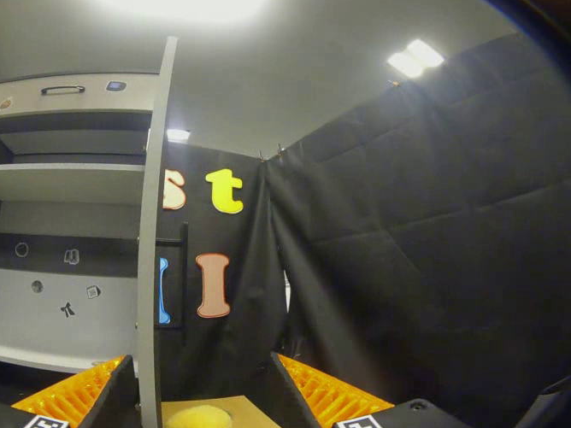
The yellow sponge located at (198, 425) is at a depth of 0.490 m.
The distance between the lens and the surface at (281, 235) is 1.259 m.
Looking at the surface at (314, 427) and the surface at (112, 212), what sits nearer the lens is the surface at (314, 427).
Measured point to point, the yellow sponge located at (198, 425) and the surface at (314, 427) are 0.715 m apart.
